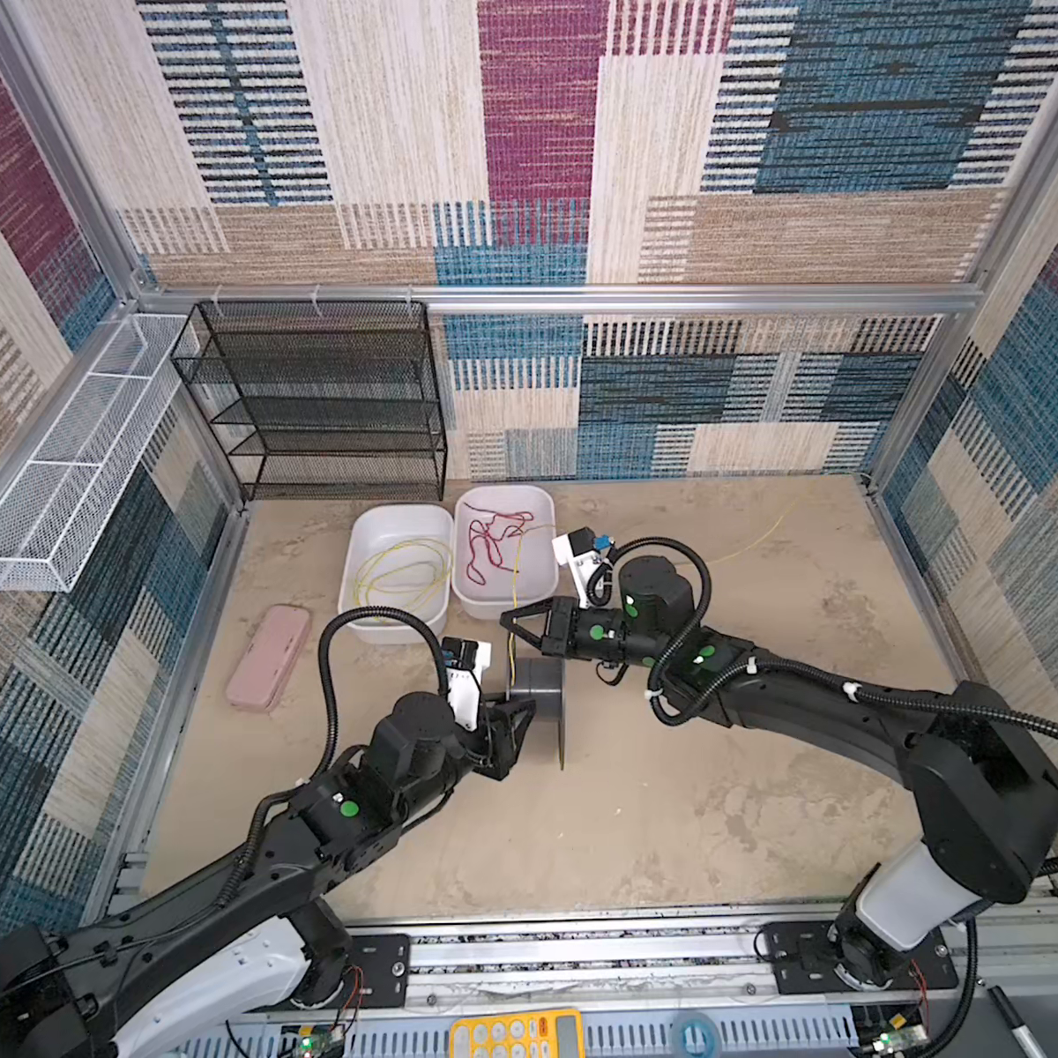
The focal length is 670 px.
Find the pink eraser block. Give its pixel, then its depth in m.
(260, 679), 0.954 m
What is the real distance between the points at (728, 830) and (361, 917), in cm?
46.0
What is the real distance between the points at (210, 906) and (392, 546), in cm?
66.3
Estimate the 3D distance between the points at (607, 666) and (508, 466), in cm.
61.8
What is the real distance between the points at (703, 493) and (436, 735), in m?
0.807
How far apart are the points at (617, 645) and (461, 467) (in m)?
0.632
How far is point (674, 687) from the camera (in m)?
0.644
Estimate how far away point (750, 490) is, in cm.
124.4
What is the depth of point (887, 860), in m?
0.825
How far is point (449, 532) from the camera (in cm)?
108.0
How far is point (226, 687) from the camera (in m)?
0.940
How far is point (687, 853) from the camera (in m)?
0.829
